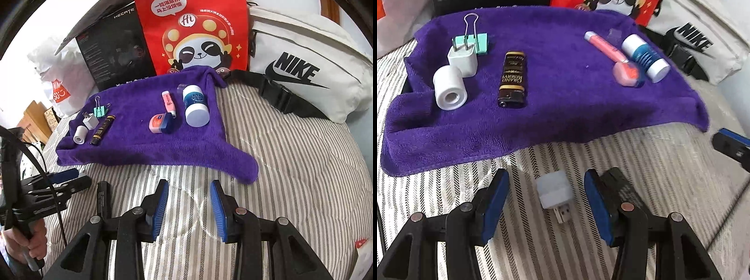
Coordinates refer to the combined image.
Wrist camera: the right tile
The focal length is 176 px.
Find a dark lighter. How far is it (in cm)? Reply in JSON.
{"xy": [512, 79], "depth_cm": 15.8}
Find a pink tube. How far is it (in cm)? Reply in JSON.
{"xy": [603, 48], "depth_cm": 22.3}
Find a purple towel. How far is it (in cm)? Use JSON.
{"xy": [549, 107], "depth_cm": 16.0}
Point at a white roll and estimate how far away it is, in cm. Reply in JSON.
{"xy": [450, 91], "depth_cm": 12.8}
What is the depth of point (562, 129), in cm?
12.7
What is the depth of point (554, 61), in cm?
19.8
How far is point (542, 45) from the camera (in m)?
0.21
